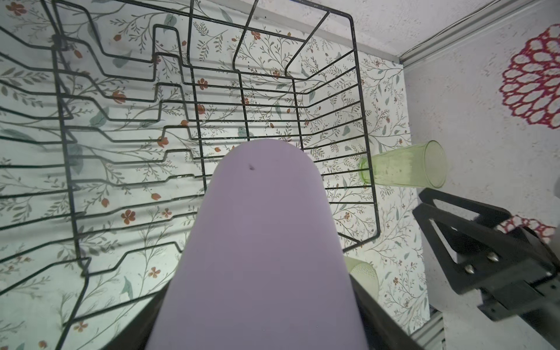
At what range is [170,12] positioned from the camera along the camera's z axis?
302mm

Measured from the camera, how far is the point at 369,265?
0.964ft

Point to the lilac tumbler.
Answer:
[260, 242]

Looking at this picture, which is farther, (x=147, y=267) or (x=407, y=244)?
(x=407, y=244)

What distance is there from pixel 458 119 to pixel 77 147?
0.832 meters

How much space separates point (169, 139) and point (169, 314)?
0.269 metres

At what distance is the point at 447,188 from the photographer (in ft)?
1.873

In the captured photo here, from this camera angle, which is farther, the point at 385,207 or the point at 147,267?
the point at 385,207

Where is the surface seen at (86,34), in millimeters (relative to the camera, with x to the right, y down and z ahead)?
(-230, -170, 255)

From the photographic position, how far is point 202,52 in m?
0.322

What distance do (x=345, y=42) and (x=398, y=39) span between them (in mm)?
191

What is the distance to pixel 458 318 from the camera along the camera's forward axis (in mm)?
561

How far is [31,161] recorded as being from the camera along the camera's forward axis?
22.3 centimetres

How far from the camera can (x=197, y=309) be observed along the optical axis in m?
0.058

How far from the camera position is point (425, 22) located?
19.87 inches

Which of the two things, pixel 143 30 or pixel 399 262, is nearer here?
pixel 143 30

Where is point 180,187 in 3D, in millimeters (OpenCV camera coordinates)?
(-124, 20, 291)

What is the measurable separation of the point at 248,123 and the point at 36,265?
12.50 inches
